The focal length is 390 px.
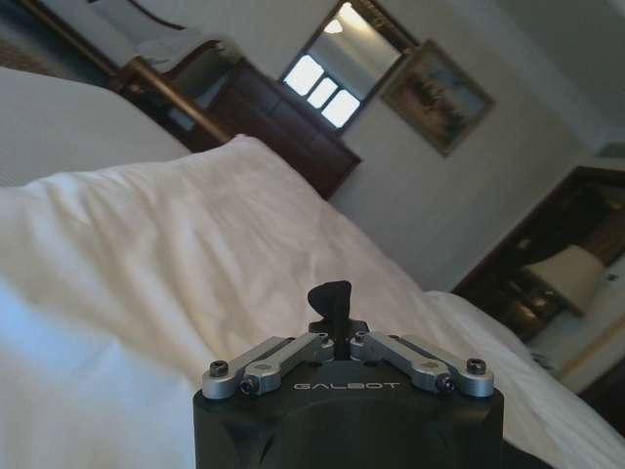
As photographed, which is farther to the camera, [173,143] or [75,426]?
[173,143]

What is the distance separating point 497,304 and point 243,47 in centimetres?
320.6

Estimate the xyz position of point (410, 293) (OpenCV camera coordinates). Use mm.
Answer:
(287, 160, 1153)

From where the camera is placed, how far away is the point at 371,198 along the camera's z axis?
352.8 cm

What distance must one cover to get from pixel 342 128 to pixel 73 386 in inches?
130.95

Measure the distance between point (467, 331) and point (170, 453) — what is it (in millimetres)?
1350

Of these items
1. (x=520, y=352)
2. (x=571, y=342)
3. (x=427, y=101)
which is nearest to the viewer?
(x=520, y=352)

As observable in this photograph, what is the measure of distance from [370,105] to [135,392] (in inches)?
133.59

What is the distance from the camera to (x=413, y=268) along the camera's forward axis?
370.2cm

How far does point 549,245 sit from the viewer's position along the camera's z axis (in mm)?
3399

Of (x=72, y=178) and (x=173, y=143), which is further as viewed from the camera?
(x=173, y=143)

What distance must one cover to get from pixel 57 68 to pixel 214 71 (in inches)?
40.15

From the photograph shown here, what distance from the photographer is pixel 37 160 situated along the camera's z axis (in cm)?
66.9

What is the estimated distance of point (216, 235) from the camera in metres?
0.47

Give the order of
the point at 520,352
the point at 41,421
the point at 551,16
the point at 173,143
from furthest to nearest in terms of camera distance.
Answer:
the point at 551,16 > the point at 520,352 > the point at 173,143 > the point at 41,421

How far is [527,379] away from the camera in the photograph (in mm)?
1104

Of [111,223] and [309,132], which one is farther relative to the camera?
[309,132]

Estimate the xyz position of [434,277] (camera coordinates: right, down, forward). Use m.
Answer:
(1.155, 0.358, 3.727)

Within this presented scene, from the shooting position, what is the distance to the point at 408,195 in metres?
3.52

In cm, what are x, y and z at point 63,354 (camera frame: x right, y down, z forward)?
(-13.3, 6.1, 20.3)

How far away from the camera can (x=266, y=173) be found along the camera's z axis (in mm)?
1065

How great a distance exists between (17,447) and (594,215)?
3990 millimetres

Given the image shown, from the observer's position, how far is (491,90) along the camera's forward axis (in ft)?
10.79
